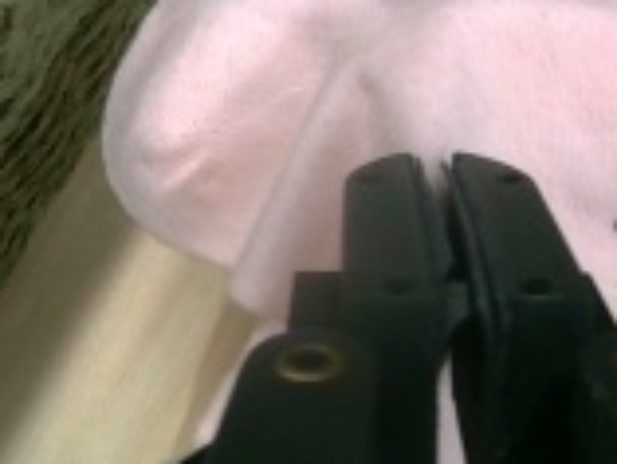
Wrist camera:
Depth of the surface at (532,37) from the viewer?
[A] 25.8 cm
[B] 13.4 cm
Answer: B
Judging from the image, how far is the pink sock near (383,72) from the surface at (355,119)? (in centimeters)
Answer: 0.9 cm.
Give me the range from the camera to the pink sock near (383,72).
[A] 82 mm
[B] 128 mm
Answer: B
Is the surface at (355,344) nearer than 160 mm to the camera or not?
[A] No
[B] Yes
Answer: B
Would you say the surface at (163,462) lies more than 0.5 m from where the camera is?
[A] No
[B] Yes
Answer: A
